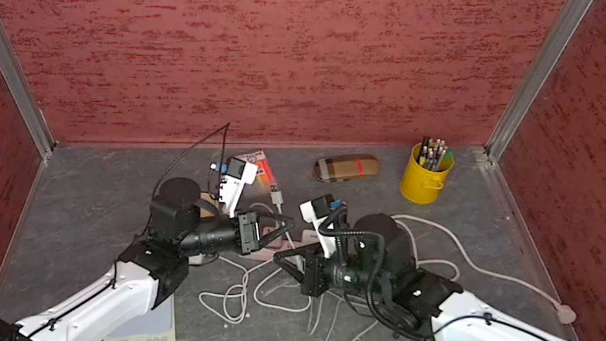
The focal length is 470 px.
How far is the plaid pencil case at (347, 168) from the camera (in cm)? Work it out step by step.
Actual size: about 16.7 cm
Edge pixels: (314, 168), (380, 168)
Size in pixels = 380 - 314 = 66 px
Depth = focal length * actual size / size in pixels = 470 * 16.7 / 66 = 118.9 cm
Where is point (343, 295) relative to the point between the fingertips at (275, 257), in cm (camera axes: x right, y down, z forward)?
10.1, 5.1, -6.1
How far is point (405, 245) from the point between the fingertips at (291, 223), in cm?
19.6
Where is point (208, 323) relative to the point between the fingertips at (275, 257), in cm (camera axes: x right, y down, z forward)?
-12.4, 15.1, 14.5
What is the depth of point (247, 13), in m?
0.973
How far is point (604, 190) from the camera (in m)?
0.892
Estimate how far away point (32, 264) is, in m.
1.020
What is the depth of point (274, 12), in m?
0.965
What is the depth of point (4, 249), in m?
1.079
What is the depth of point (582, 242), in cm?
95.5
